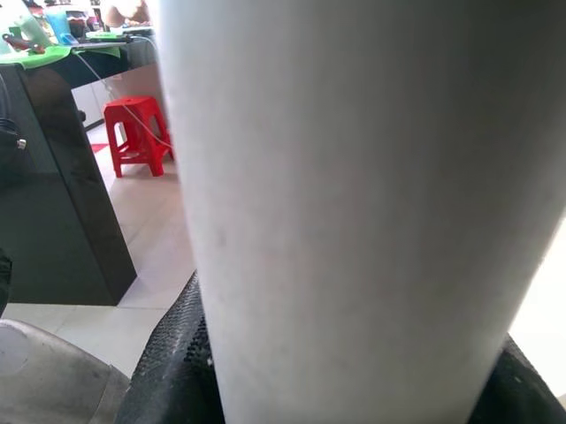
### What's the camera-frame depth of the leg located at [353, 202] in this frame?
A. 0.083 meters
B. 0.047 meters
B

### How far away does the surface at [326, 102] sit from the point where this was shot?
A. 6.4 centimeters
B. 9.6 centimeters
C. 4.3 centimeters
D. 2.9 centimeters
C

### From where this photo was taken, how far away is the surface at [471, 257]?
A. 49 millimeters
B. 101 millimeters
A

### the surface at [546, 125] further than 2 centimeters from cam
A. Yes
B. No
A

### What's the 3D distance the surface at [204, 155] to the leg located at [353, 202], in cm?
2.2 centimeters

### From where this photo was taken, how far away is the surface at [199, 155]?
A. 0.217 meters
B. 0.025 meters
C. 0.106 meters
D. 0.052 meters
D

